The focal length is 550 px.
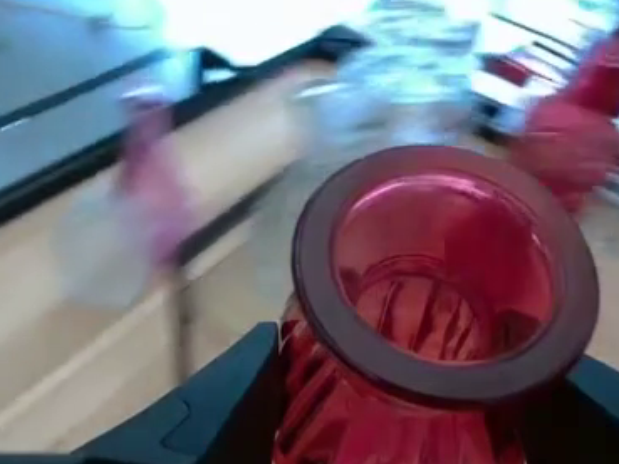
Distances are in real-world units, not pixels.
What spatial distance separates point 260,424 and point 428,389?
0.026m

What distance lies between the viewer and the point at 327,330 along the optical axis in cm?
7.4

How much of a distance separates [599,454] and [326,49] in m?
0.755

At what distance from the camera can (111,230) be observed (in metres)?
0.394

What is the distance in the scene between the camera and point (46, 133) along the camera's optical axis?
188.8cm

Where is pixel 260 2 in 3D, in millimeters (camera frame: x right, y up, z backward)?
(-244, 1176, -2843)

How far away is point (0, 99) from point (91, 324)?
1.887m

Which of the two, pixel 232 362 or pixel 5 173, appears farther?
pixel 5 173

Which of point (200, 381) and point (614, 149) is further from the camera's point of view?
point (614, 149)

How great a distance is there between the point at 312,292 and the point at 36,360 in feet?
1.233

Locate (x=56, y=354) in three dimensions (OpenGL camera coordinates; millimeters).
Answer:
(-181, -88, -396)

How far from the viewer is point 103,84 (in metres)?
2.136

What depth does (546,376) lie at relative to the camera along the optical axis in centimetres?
7.1

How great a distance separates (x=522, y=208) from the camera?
86 millimetres

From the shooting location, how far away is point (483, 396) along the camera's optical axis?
69 millimetres

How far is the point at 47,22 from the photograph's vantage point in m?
2.398

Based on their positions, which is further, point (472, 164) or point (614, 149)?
point (614, 149)

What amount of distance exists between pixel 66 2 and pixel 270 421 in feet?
9.471

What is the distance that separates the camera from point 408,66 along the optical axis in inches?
8.66

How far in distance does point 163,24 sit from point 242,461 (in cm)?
272.7

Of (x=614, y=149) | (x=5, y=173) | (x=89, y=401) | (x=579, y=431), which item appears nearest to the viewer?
(x=579, y=431)

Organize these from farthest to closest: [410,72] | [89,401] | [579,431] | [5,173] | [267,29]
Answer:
[267,29] > [5,173] > [89,401] > [410,72] > [579,431]

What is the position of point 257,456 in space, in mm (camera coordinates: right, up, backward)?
(-7, -32, -77)
